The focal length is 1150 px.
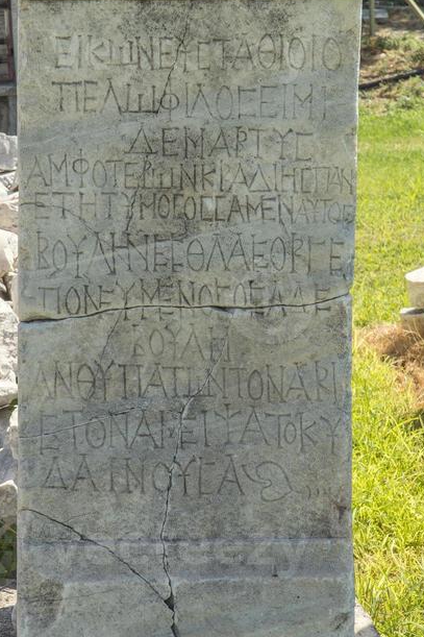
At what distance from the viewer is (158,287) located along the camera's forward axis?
2.56 metres

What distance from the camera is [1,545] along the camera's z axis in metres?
3.63

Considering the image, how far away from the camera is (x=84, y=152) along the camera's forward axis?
97.5 inches

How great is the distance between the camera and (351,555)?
2699 millimetres

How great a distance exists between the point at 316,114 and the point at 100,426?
2.77 ft

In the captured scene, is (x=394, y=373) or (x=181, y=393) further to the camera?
(x=394, y=373)

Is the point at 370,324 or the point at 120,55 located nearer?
the point at 120,55

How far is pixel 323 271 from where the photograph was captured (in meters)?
2.57

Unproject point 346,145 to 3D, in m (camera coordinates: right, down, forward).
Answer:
(0.29, -0.38, 2.51)

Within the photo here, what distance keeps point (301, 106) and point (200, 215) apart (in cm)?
32

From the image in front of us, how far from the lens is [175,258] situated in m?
2.55

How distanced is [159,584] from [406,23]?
11075 millimetres

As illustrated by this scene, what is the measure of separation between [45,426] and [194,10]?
972 mm

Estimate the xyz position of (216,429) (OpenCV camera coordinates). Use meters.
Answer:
(0.01, 0.25, 2.64)

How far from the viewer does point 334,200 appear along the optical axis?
100 inches

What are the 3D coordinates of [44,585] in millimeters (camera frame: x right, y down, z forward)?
(-384, 611, 2635)

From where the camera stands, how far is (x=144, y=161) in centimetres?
250

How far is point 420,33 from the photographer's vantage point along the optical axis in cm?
1237

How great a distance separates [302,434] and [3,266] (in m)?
3.37

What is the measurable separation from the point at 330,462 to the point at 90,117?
0.95 metres

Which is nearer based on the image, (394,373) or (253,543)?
(253,543)
